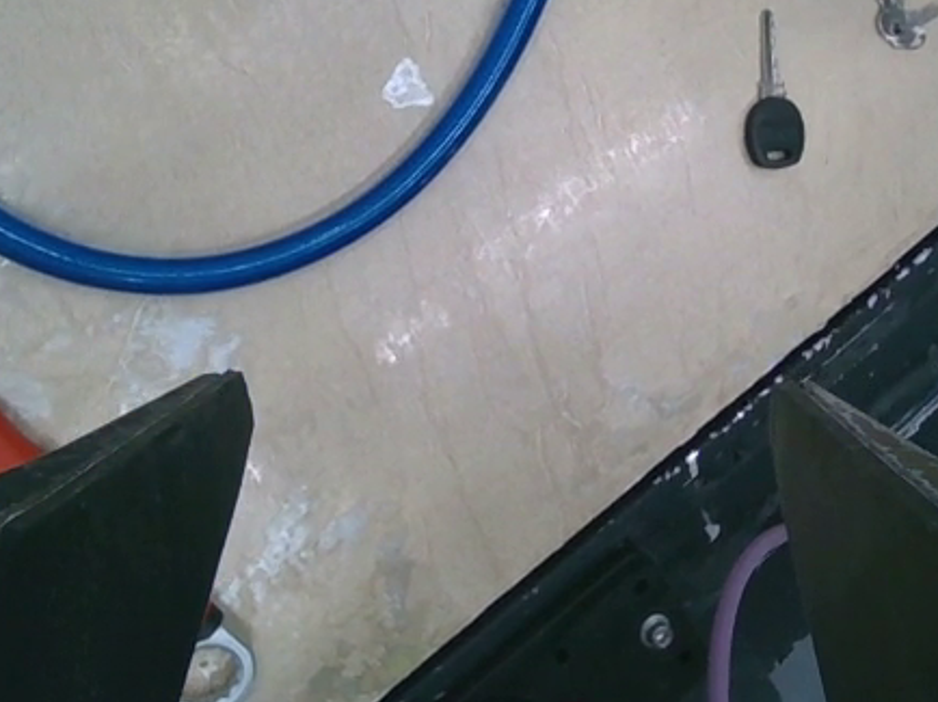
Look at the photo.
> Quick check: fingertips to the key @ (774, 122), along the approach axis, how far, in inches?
Approx. 8.1 inches.
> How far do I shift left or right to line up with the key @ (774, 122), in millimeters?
Approximately 96 millimeters right.
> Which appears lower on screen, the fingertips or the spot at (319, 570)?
In the image, the spot at (319, 570) appears lower than the fingertips.
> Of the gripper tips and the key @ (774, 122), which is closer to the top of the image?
The key @ (774, 122) is closer to the top edge than the gripper tips.
